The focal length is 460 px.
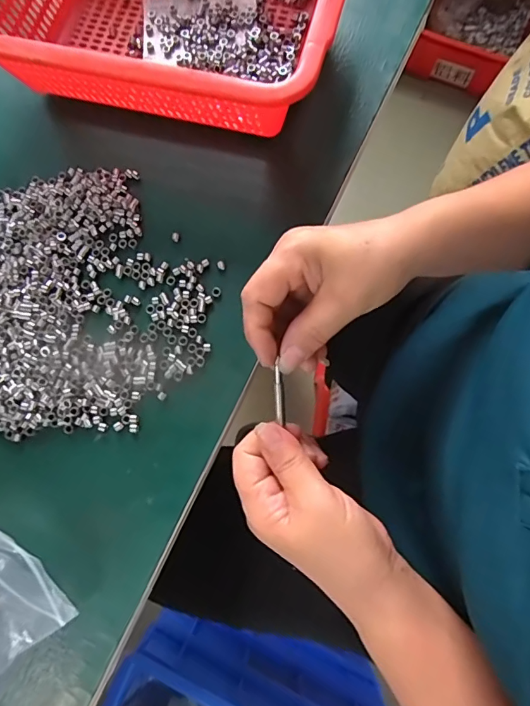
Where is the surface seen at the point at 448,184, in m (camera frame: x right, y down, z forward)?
(0.444, -0.413, 1.079)

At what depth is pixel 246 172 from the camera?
0.378 m

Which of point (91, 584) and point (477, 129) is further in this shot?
point (477, 129)

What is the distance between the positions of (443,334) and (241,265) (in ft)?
0.624

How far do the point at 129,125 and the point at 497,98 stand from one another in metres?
0.863

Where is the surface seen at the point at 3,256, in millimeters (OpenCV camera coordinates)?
(-223, -83, 376)

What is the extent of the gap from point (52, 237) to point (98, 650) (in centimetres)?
30.9

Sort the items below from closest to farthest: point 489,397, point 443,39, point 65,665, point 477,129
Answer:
point 489,397 → point 65,665 → point 477,129 → point 443,39

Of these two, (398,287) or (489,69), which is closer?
(398,287)

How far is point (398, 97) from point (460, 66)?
0.171m

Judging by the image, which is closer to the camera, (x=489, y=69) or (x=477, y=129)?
(x=477, y=129)

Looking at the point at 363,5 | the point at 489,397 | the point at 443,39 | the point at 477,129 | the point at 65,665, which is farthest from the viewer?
the point at 443,39

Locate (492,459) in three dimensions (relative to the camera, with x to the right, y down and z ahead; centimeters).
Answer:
(11.6, 5.3, 24.3)

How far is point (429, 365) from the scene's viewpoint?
39.5cm

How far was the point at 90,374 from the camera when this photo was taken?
14.15 inches

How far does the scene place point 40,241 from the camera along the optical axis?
375mm

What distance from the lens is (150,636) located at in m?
0.713

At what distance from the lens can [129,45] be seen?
40.6 cm

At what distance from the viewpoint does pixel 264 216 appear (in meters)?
0.375

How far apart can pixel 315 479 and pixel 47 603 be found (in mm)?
200

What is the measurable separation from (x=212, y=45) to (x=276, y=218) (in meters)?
0.182

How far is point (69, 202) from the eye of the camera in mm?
379

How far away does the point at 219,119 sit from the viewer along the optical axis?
1.198 ft
